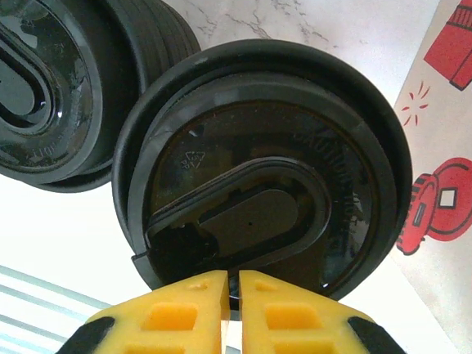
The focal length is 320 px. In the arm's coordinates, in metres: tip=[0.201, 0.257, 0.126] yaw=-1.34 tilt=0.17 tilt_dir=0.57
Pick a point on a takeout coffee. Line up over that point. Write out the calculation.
Takeout coffee: at (264, 166)
Spot straight below the gripper: (243, 166)
Error right in the image ≈ 0.008 m
Error up in the image ≈ 0.037 m
Image right, in the arm's axes = (cos(yaw), sin(yaw)) = (cos(-1.34), sin(-1.34)) = (0.229, -0.973)
Image up, in the arm's axes = (-sin(yaw), cos(yaw)) = (0.973, 0.229)
Move = error right * image right + error up * image up = 0.008 * (0.229, -0.973) + 0.037 * (0.973, 0.229) = (0.038, 0.001) m
New position = tip + move = (0.201, 0.257) + (0.038, 0.001) = (0.239, 0.258) m
Length of the move = sqrt(0.038^2 + 0.001^2) = 0.038 m
Lined up before moving (within 0.02 m)? 0.038 >= 0.02, so no
